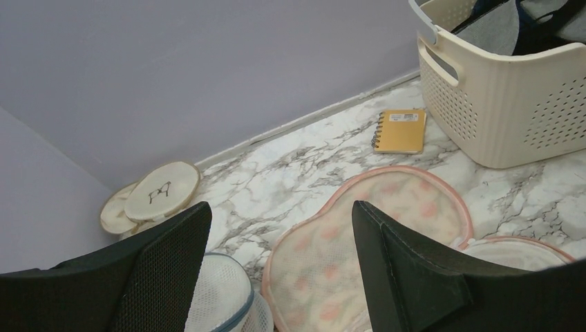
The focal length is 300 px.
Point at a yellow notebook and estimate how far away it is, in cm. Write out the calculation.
Pixel: (399, 133)
Edge pixels: (376, 129), (423, 132)
Span in the image = sqrt((423 - 376)**2 + (132 - 129)**2) = 47 px
Real span ~ 8.1 cm
Distance from the camera = focal length * real span / span in the image = 300 * 8.1 / 47 = 51.7 cm
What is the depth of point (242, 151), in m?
0.67
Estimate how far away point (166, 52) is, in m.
0.53
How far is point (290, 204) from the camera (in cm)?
52.3
